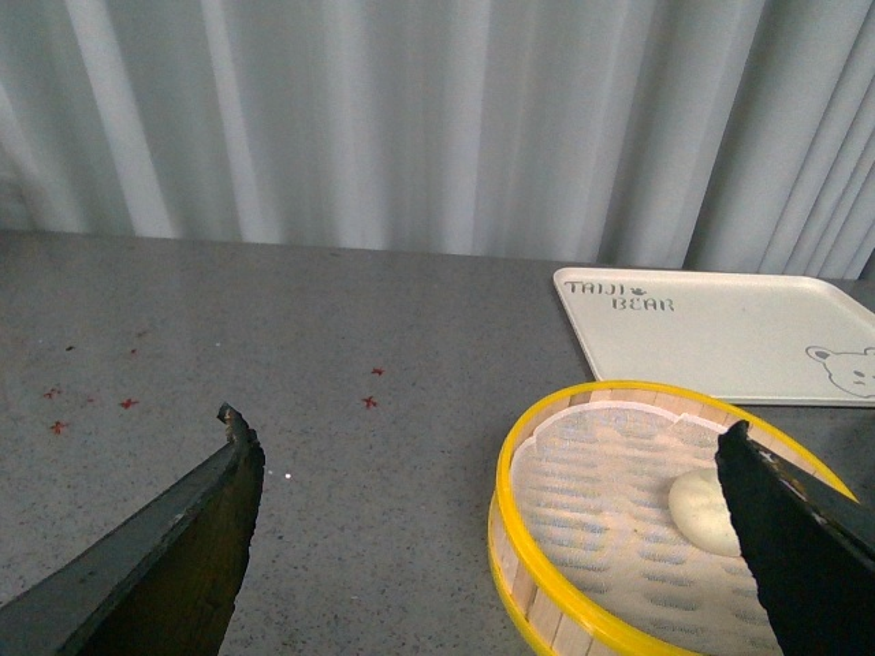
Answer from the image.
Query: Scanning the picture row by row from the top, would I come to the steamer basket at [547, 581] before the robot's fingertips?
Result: No.
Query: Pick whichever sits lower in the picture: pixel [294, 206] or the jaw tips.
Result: In the picture, the jaw tips appear lower than pixel [294, 206].
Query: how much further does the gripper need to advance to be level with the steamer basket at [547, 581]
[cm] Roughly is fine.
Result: Looks like 10 cm.
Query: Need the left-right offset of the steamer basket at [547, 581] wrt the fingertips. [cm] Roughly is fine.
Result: That's 5 cm to the right.
